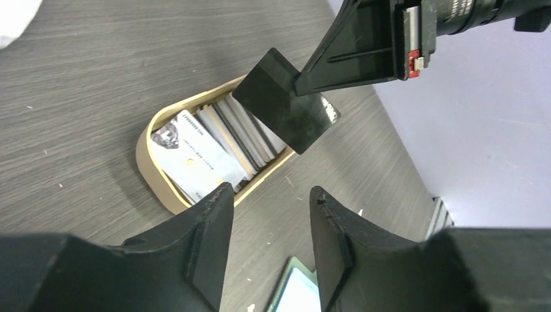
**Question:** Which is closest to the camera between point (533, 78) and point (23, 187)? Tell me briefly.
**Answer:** Should be point (23, 187).

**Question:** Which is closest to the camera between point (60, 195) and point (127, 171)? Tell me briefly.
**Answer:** Should be point (60, 195).

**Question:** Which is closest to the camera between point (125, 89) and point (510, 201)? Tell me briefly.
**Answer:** Should be point (125, 89).

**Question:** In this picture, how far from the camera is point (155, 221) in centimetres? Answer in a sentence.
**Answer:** The camera is 24.1 centimetres from point (155, 221).

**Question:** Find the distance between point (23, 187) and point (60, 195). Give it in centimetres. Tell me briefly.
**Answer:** Looks like 2.2 centimetres.

